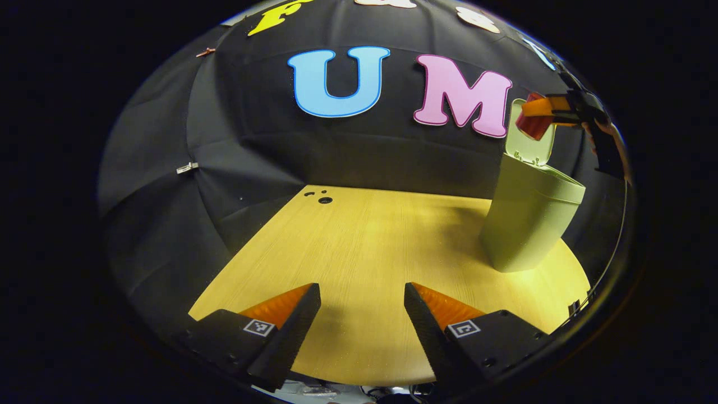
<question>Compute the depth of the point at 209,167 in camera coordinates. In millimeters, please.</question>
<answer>546 mm</answer>
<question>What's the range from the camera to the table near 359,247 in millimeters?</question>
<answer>440 mm</answer>
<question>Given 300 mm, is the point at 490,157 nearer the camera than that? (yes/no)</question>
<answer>no</answer>
